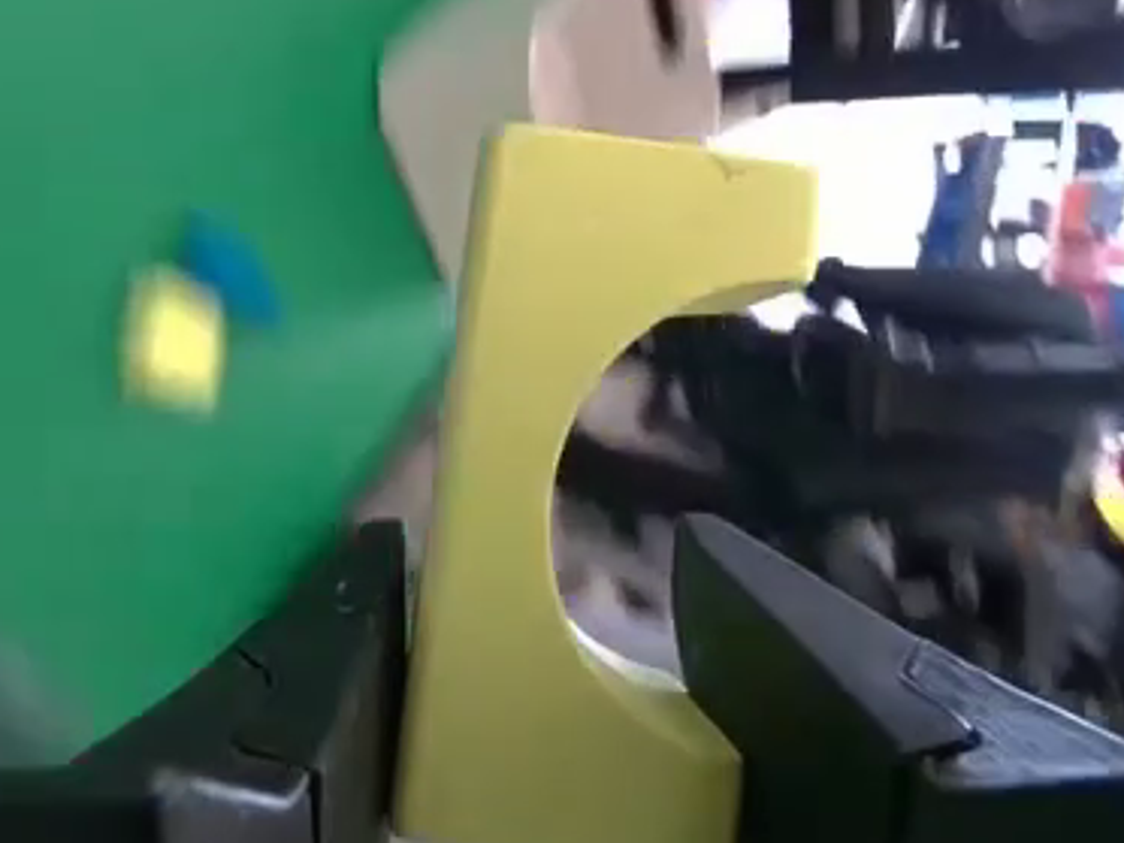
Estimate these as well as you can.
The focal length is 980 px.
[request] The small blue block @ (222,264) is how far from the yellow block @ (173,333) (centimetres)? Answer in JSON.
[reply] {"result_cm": 3.4}
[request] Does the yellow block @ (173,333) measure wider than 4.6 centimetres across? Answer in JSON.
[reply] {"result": false}
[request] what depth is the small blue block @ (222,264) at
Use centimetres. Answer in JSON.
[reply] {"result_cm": 34.8}
